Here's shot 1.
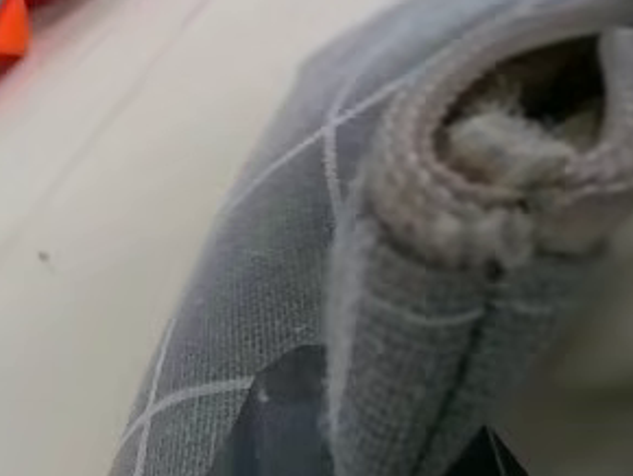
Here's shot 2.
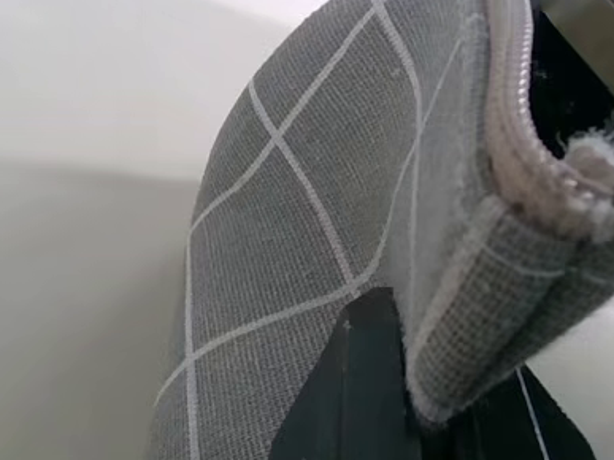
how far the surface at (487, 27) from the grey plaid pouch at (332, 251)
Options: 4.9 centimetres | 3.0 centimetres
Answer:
4.9 centimetres
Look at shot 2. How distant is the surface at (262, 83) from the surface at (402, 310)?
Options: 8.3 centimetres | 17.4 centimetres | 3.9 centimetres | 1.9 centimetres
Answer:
8.3 centimetres
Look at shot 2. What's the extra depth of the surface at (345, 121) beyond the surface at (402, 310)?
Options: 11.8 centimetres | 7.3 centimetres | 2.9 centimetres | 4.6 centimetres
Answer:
4.6 centimetres
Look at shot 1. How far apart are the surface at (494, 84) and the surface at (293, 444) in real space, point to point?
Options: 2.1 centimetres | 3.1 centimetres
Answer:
3.1 centimetres
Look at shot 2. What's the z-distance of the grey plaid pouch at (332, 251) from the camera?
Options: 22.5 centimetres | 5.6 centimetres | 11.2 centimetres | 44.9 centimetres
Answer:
11.2 centimetres
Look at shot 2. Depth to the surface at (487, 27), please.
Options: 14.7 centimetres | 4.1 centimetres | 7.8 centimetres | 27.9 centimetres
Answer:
7.8 centimetres
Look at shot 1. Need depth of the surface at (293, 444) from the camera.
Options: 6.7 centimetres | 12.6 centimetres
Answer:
6.7 centimetres
